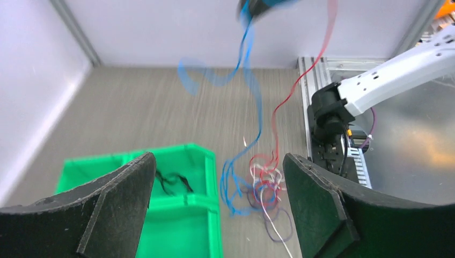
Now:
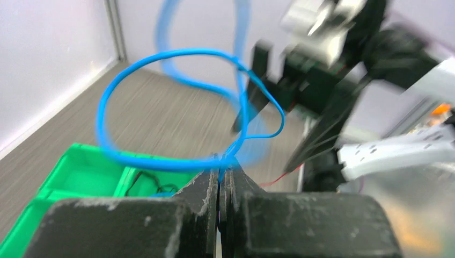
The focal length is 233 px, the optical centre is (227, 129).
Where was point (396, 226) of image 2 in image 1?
[422, 149]
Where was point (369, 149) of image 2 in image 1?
[371, 76]
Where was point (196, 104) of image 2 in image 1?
[181, 84]
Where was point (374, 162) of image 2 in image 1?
[377, 90]
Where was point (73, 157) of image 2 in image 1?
[72, 174]
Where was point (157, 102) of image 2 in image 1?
[141, 95]
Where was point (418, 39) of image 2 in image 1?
out of view
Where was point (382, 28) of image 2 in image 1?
out of view
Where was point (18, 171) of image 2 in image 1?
[26, 201]
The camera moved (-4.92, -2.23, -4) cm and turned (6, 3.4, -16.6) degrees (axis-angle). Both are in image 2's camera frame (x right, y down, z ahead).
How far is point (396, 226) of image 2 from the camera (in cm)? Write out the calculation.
Same point in image 1: (422, 149)
Lens distortion: small
With the camera's turn undone = (422, 149) rotated by (-6, -3.4, 16.6) degrees = (388, 224)
Disparity in x = 388 - 396 = -8 px, too small to triangulate
Depth by eye ≈ 58.7 cm
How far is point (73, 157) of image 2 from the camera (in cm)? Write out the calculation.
Same point in image 1: (72, 174)
Lens distortion: small
With the camera's turn undone = (72, 174) rotated by (-6, -3.4, 16.6) degrees = (38, 150)
Disparity in x = 38 - 73 = -35 px
Pixels from centre = 38 - 227 = -189 px
Depth = (focal length × move right - pixels from centre × move ahead) / disparity = (233 × (-4.92) - (-189) × (-4)) / (-35) = (-1146.36 - 756) / (-35) = -1902.36 / (-35) = 54.4 cm
